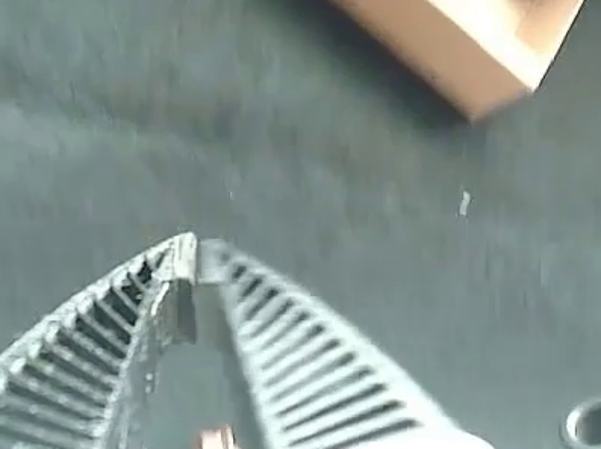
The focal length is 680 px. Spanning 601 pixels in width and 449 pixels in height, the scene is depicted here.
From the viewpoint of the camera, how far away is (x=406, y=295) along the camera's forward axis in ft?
0.906

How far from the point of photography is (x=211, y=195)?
26.5cm

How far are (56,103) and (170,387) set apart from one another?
0.383 feet

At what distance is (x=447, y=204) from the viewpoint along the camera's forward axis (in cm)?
29.6

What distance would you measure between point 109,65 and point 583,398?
0.232 metres

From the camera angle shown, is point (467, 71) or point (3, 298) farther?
point (467, 71)

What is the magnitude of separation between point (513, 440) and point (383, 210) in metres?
0.099

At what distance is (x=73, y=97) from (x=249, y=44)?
8.0cm

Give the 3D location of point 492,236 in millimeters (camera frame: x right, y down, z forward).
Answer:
(82, 5, 298)

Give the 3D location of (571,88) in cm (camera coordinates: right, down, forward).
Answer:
(13.4, -6.8, 34.3)

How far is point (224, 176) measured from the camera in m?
0.270

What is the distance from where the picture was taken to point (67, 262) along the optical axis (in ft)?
0.790

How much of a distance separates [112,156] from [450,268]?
143 millimetres

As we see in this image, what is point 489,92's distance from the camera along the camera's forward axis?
0.310 m

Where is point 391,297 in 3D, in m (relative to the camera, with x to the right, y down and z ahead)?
(0.035, 0.028, 0.274)

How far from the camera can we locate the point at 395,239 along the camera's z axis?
0.930 ft

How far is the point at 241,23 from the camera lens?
0.978 ft

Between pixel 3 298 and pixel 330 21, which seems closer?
pixel 3 298

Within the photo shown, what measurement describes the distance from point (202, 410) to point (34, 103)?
0.132m

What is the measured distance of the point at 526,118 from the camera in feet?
1.073
